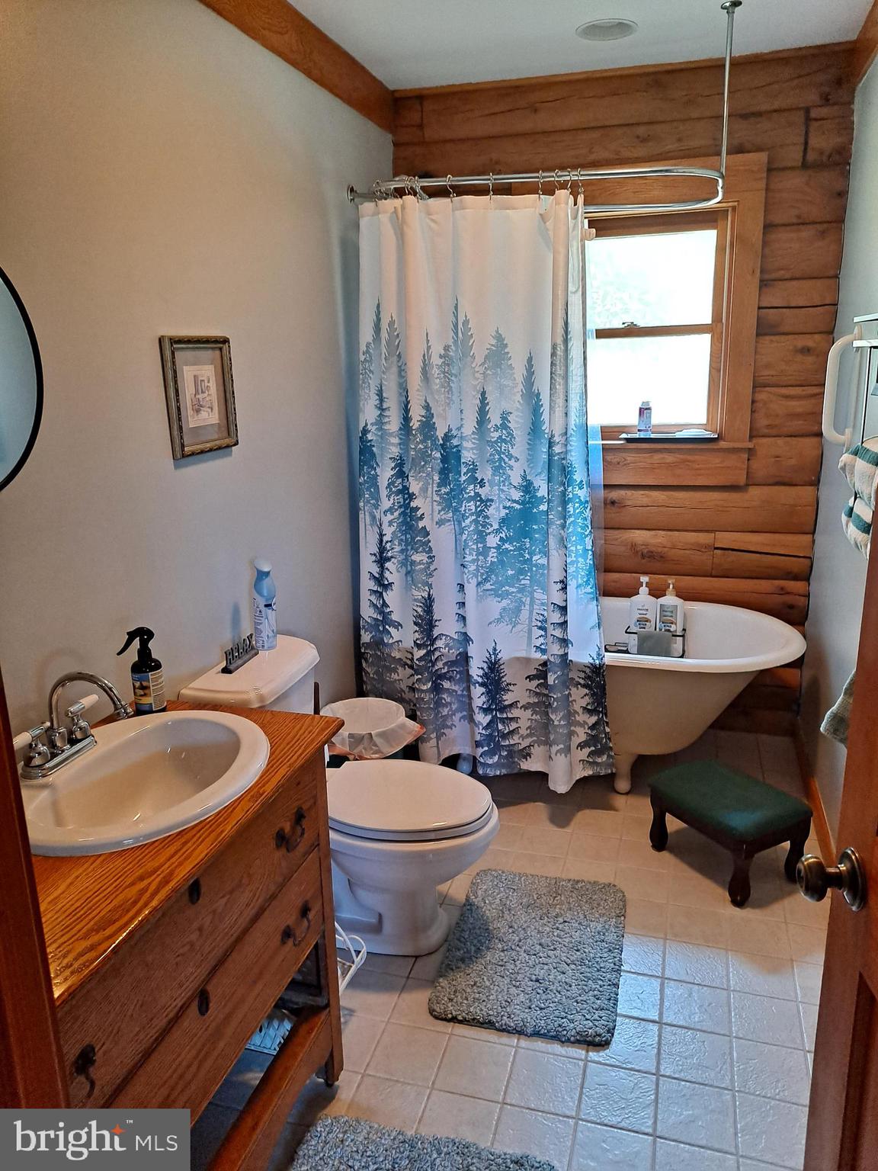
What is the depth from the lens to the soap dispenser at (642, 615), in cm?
283.5
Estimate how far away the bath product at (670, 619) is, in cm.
280.2
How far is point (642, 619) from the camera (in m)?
2.804
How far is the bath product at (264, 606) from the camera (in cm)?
232.9
